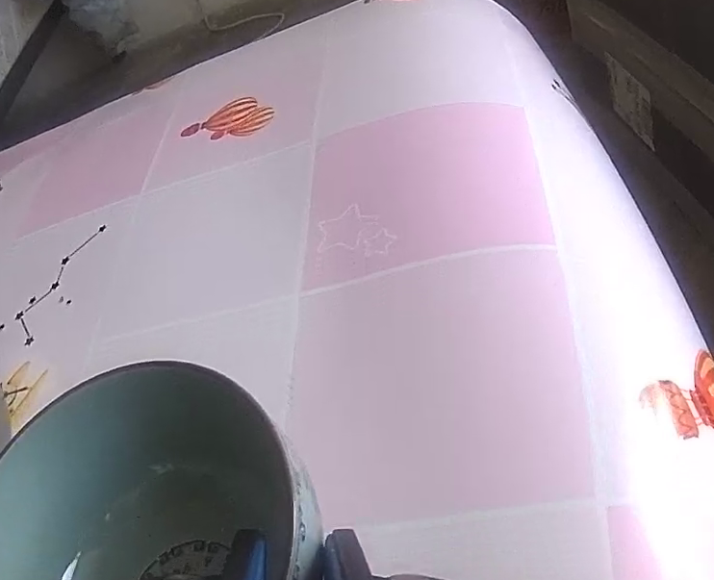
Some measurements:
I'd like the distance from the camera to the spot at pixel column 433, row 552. 7.5in.
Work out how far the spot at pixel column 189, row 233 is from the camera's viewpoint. 13.0in.
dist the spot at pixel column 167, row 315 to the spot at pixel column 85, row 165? 7.0in.
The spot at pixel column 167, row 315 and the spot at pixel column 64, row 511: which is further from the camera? The spot at pixel column 167, row 315.
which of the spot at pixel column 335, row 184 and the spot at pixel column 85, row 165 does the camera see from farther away The spot at pixel column 85, row 165.
